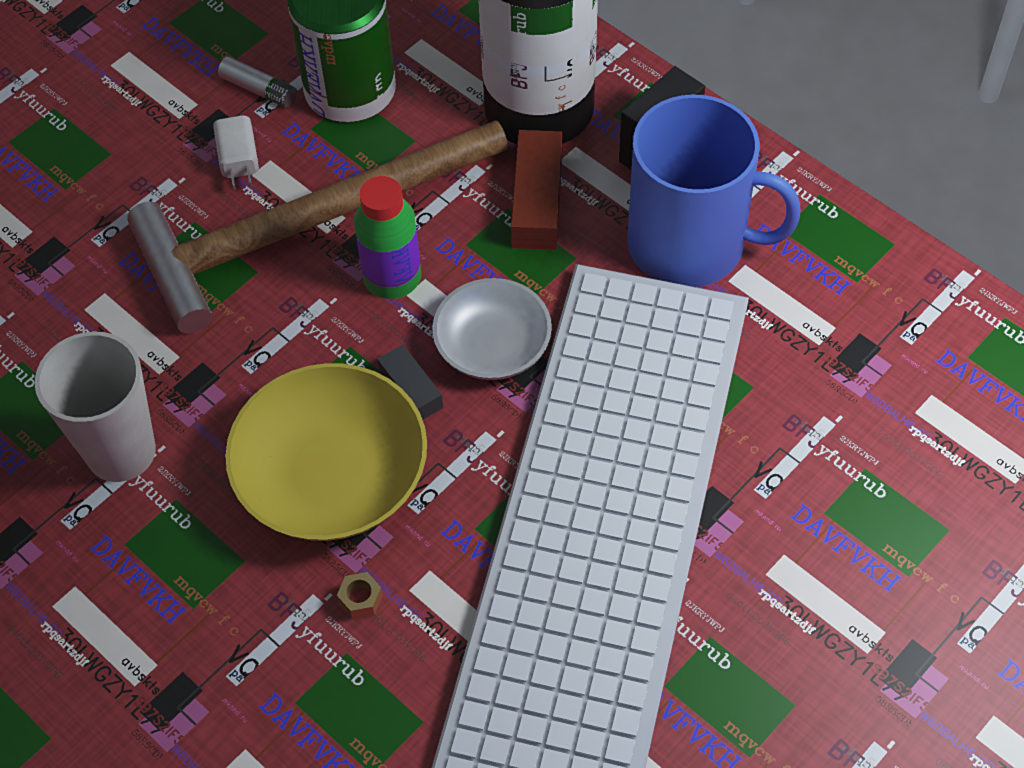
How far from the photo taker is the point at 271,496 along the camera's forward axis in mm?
1193

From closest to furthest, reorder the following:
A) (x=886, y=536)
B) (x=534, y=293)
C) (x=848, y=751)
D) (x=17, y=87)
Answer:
(x=848, y=751)
(x=886, y=536)
(x=534, y=293)
(x=17, y=87)

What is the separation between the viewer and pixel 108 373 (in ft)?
3.889

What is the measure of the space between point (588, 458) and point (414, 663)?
18.7cm

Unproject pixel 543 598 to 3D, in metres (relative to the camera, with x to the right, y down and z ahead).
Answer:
(0.021, 0.141, 1.139)

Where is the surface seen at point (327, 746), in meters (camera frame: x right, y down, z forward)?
(-0.118, 0.232, 1.107)

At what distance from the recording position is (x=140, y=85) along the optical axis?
1.400 metres

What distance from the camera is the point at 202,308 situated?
1.257m

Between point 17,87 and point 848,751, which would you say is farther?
point 17,87

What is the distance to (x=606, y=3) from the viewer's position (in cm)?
254.1

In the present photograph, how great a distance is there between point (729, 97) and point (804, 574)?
1391 mm

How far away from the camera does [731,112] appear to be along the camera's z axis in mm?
1230

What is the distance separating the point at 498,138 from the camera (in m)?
1.336

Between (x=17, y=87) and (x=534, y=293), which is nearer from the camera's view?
(x=534, y=293)

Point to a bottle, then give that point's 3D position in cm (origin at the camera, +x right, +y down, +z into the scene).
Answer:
(387, 239), at (-8.8, -10.2, 122.5)

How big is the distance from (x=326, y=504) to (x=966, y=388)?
462 millimetres

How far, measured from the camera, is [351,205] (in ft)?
4.306

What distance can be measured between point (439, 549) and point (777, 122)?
139.4 cm

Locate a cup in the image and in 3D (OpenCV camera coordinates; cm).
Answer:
(95, 389), at (-28.8, 0.4, 119.6)
